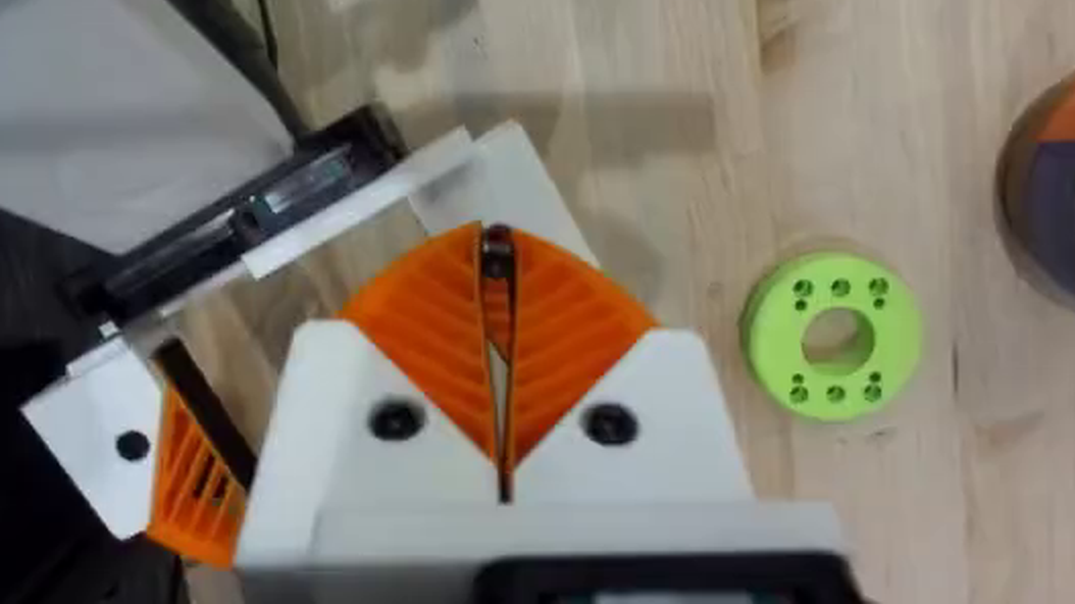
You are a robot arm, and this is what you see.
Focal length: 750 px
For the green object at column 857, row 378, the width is 0.093 m.
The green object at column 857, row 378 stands 0.022 m high.
